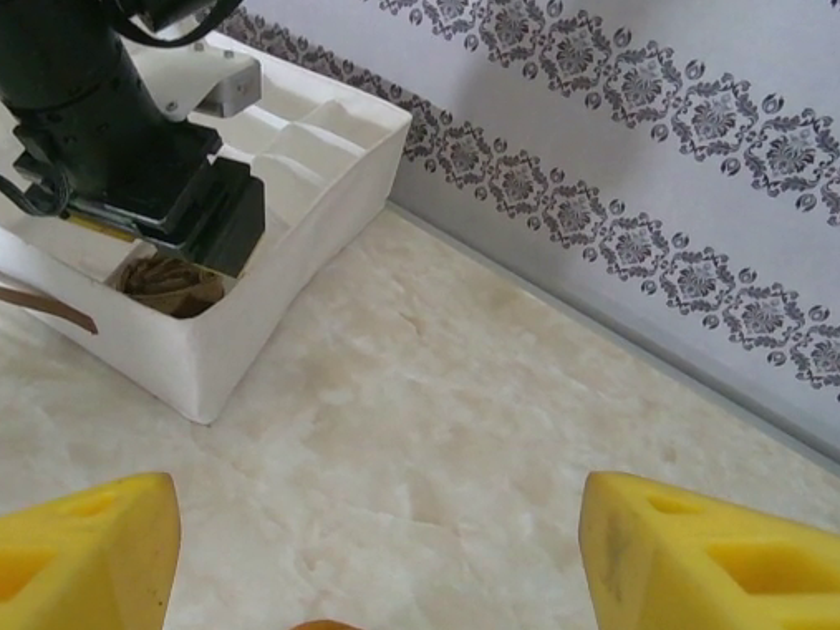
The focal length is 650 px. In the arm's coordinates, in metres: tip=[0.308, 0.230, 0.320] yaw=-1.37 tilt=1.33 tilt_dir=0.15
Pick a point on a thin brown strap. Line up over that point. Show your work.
Thin brown strap: at (24, 300)
Spot straight below the gripper: below the image
Offset right in the image ≈ -0.185 m
Offset up in the image ≈ 0.263 m
Image right, in the arm's axes = (cos(yaw), sin(yaw)) = (cos(-1.37), sin(-1.37)) = (0.199, -0.980)
Image up, in the arm's axes = (-sin(yaw), cos(yaw)) = (0.980, 0.199)
Move = offset right × image right + offset up × image up = -0.185 × (0.199, -0.980) + 0.263 × (0.980, 0.199) = (0.221, 0.234) m
New position = tip + move = (0.308, 0.230) + (0.221, 0.234) = (0.529, 0.464) m
Length of the move = √(0.221² + 0.234²) = 0.322 m
Already lined up (within 0.02 m)? 0.322 ≥ 0.02, so no
